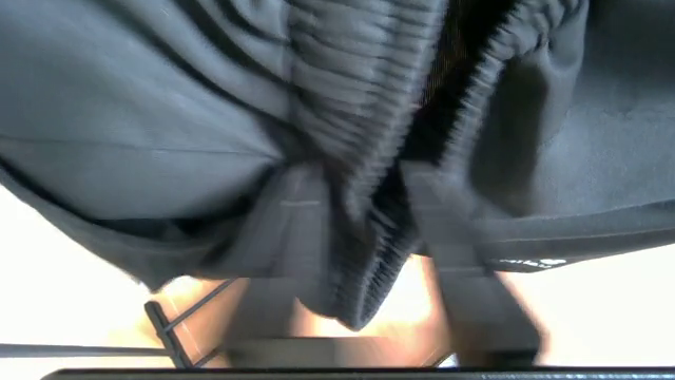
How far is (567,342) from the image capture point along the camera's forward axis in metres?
0.966

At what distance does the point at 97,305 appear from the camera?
110.3 centimetres

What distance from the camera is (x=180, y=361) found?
1083mm

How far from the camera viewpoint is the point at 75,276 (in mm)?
943

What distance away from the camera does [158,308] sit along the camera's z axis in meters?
1.191

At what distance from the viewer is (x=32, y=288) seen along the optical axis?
875mm

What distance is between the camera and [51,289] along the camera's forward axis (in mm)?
919

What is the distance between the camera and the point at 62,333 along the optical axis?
3.604 feet

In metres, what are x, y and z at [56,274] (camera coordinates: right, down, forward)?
(-0.730, 0.221, 0.892)

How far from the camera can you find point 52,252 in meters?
0.838
